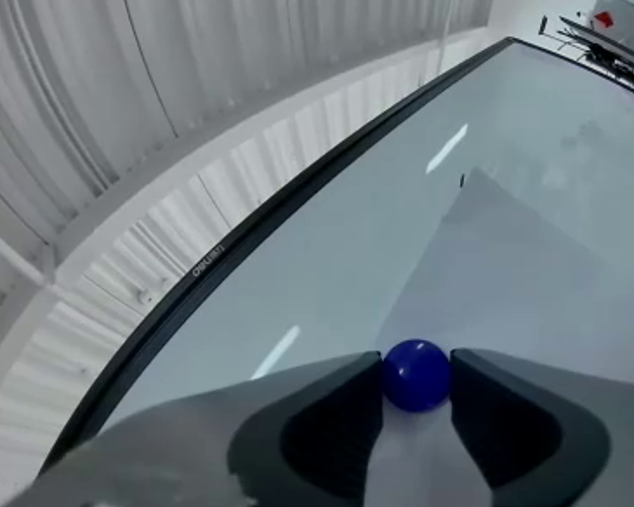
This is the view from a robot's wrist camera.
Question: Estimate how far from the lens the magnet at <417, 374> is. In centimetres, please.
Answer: 8.8 cm or so.

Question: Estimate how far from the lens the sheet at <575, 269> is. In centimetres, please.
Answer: 9.7 cm or so.

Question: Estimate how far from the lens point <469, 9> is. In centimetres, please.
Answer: 173.0 cm or so.

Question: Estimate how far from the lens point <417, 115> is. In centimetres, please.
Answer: 18.4 cm or so.

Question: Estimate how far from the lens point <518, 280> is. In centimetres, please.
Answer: 11.1 cm or so.

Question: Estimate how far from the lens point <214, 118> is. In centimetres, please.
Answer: 118.0 cm or so.

